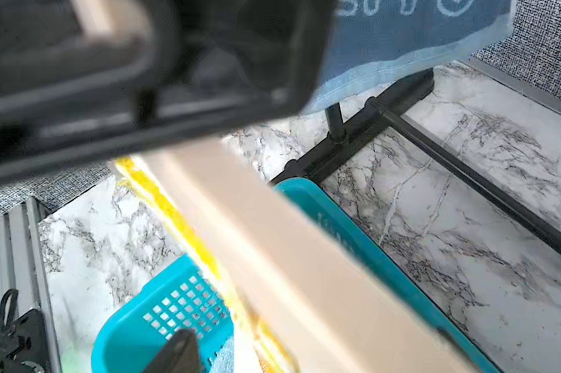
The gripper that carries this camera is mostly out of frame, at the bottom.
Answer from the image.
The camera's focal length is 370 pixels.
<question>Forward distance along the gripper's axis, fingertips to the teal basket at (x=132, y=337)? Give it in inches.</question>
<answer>7</answer>
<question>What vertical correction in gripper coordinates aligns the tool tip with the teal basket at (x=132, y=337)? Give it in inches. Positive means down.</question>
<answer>10</answer>
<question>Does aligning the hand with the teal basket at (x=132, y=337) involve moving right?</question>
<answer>No.</answer>
